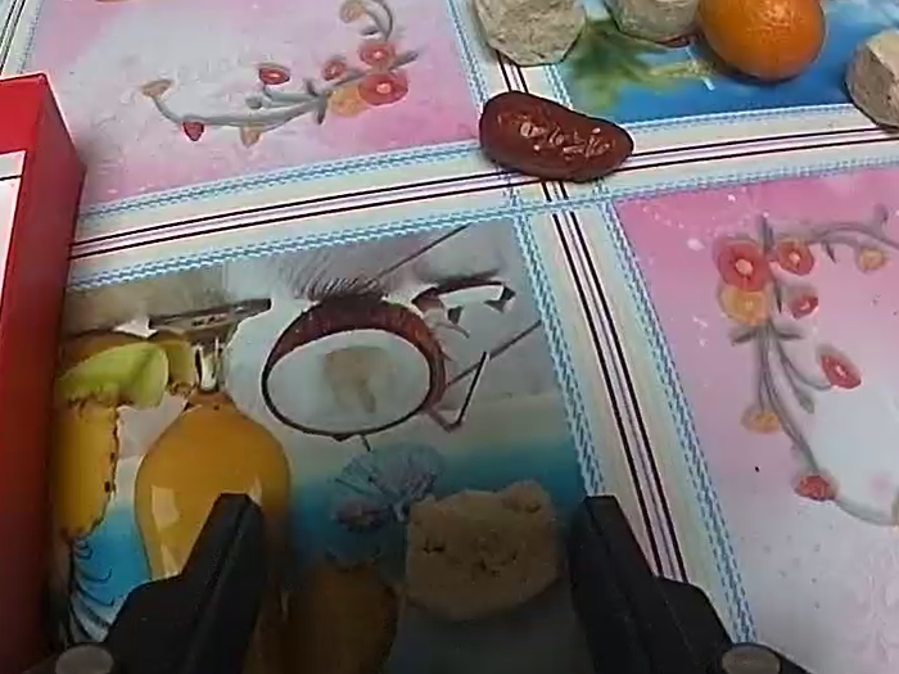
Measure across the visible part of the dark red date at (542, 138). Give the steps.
True size ≈ 3.1 cm
Edges: (479, 117), (620, 164)
Size in pixels = √((620 − 479)² + (164 − 117)²) = 149 px
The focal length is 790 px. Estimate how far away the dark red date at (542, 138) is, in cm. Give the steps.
Distance from the camera = focal length × true size / size in pixels = 790 × 3.1 / 149 = 16.4 cm
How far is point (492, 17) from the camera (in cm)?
17.7
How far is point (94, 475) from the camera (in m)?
0.135
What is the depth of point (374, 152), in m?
0.174
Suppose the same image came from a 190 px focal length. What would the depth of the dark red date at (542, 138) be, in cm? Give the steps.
Distance from the camera = focal length × true size / size in pixels = 190 × 3.1 / 149 = 4.0 cm
